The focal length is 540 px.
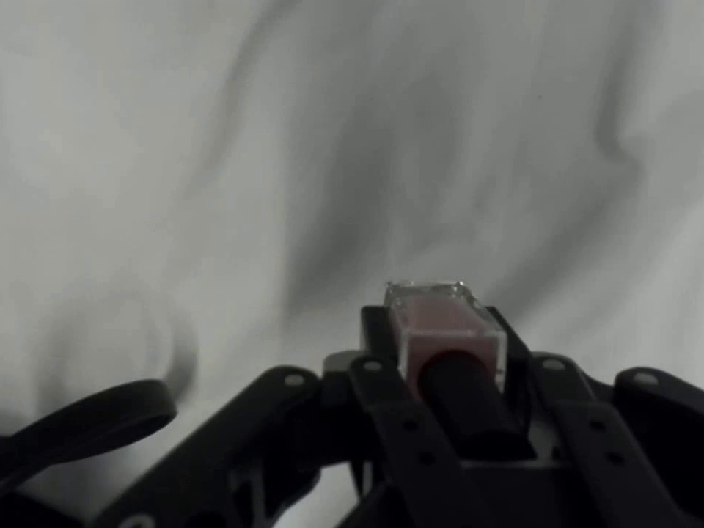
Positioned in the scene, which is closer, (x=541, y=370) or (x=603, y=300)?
(x=541, y=370)

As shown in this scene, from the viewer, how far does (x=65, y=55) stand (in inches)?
7.97

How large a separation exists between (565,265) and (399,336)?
0.130 metres

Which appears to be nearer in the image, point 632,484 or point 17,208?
point 632,484

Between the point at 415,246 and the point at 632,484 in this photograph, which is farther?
the point at 415,246

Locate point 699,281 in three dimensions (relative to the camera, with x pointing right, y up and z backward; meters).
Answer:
(0.158, -0.008, -0.251)

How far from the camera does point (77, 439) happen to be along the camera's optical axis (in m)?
0.183

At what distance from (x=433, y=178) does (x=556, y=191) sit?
0.054 metres

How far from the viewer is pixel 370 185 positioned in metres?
0.226

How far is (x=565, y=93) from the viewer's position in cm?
22.2

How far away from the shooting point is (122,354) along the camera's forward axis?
0.240 metres

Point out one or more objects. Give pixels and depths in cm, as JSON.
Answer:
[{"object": "pink container", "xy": [444, 323], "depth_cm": 14.7}]

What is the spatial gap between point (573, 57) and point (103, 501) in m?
0.293

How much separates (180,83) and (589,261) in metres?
0.190

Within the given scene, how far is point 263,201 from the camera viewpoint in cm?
22.5

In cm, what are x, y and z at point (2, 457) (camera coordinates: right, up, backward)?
(-11.4, -6.3, -17.1)

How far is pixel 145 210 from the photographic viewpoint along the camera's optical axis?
22.2 cm

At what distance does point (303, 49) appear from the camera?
8.22 inches
